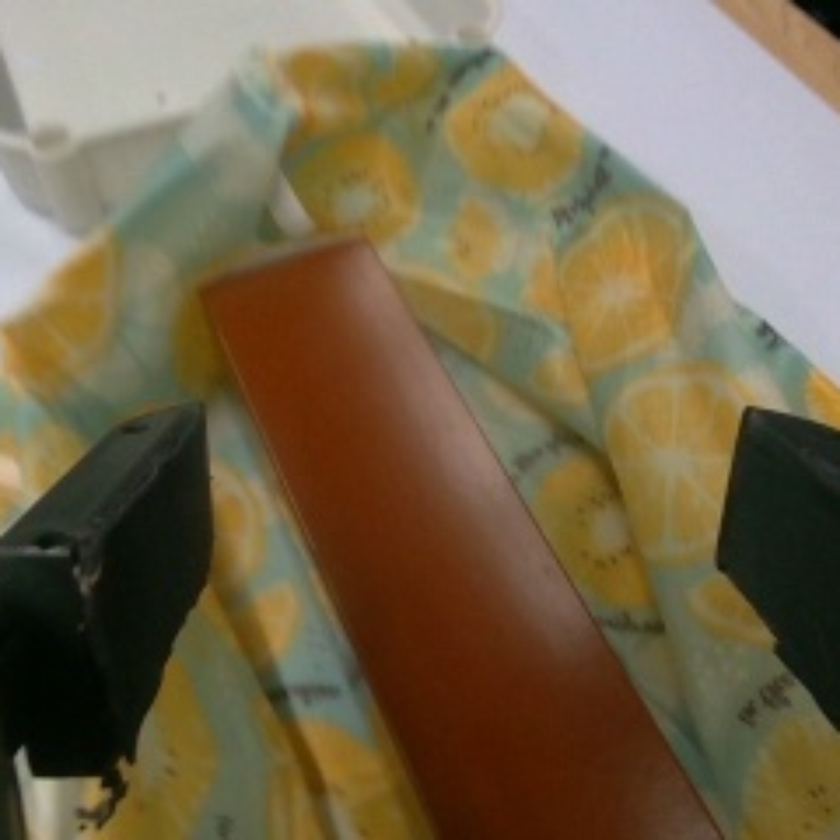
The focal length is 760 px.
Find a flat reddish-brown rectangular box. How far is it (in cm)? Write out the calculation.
Position in the image: (439, 579)
Edges: (348, 630), (533, 523)
Span in the image = √((533 - 348)² + (630 - 523)²) = 214 px
True span ≈ 4.7 cm
Depth = focal length · true span / span in the image = 760 · 4.7 / 214 = 16.7 cm
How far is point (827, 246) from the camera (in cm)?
30.6
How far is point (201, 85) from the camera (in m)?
0.323
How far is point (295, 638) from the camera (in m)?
0.204
